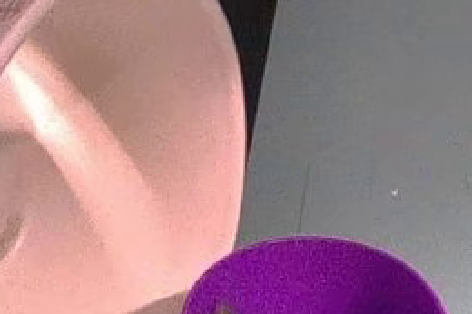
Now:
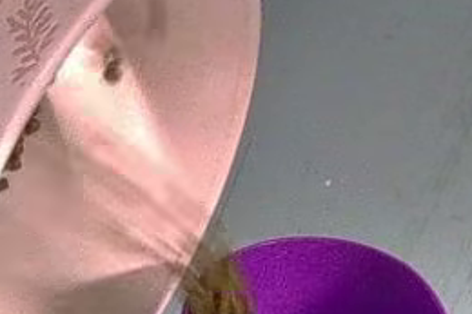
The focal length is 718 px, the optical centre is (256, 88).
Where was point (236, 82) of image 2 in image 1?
[221, 99]
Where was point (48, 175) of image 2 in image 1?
[64, 232]
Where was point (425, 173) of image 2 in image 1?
out of view
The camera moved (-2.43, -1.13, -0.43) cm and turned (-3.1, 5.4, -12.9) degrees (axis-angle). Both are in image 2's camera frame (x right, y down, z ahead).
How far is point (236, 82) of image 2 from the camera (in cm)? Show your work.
In image 1: (221, 99)
Lens distortion: small
Corrected for the turn = (221, 99) rotated by (3.1, -5.4, 12.9) degrees = (156, 45)
Disparity in x = 156 - 236 = -80 px
Pixels from centre = 156 - 256 = -100 px
Depth = (focal length * move right - pixels from centre * move ahead) / disparity = (718 * (-2.43) - (-100) * (-0.43)) / (-80) = (-1744.74 - 43) / (-80) = -1787.74 / (-80) = 22.3 cm
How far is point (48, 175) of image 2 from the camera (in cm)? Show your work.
In image 1: (64, 232)
Lens distortion: small
Corrected for the turn = (64, 232) rotated by (3.1, -5.4, 12.9) degrees = (-32, 141)
Disparity in x = -32 - 48 = -80 px
Pixels from centre = -32 - 256 = -288 px
Depth = (focal length * move right - pixels from centre * move ahead) / disparity = (718 * (-2.43) - (-288) * (-0.43)) / (-80) = (-1744.74 - 123.84) / (-80) = -1868.58 / (-80) = 23.4 cm
